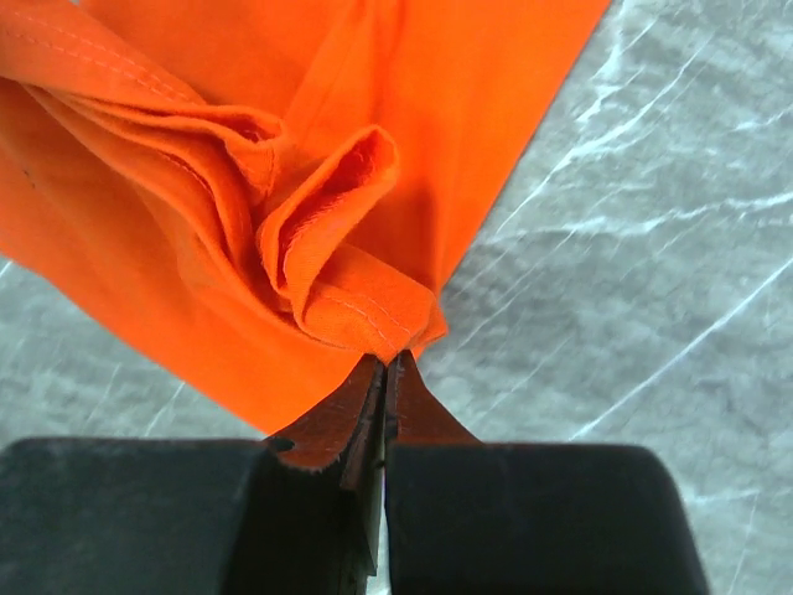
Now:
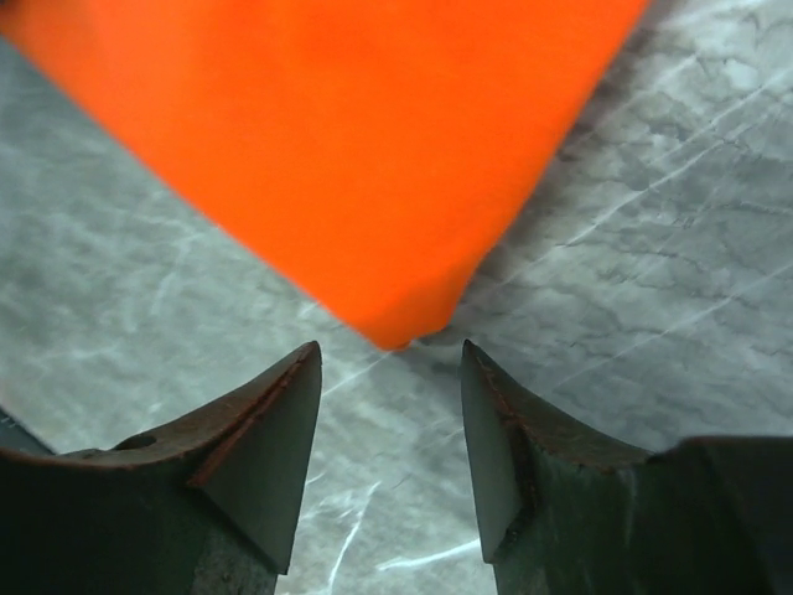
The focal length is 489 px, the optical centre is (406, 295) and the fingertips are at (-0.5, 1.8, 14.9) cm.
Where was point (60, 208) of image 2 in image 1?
[46, 369]
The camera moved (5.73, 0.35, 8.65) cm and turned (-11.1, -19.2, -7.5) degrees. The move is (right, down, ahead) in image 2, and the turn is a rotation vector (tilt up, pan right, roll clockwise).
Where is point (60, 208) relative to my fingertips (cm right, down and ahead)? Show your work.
Match in image 1: (46, 369)
Lens distortion: small
Corrected for the turn = (46, 369) rotated by (11.1, 19.2, 7.5) degrees = (256, 239)
Shift in x = 256 - 60 = 196 px
Pixels from centre = 256 - 406 = -150 px
Depth = (focal length × move right - pixels from centre × move ahead) / shift = (489 × 5.73 - (-150) × 8.65) / 196 = (2801.97 - (-1297.5)) / 196 = 4099.47 / 196 = 20.9 cm
Right of the camera ≈ -15.0 cm
Down from the camera ≈ -3.7 cm
Offset = (right, down, depth) - fingertips = (-15.0, -3.7, 20.9) - (-0.5, 1.8, 14.9) = (-14.5, -5.5, 6.0) cm
Between the fingers? no
